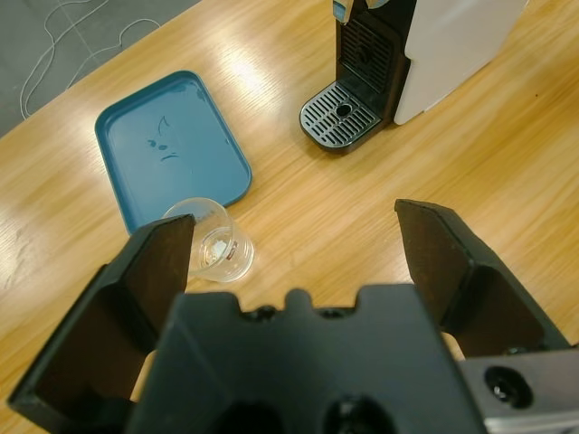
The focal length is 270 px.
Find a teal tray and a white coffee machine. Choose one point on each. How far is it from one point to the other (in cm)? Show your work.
Teal tray: pixel (171, 146), depth ≈ 37.1 cm
White coffee machine: pixel (435, 45), depth ≈ 24.2 cm
Difference across the image ≈ 30.3 cm
Depth difference = 37.1 - 24.2 = 12.9 cm
Straight-line distance = √(difference across the image² + depth difference²) = √(30.3² + 12.9²) = 32.9 cm
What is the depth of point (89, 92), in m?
0.424
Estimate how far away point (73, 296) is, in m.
0.324
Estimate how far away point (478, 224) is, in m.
0.291
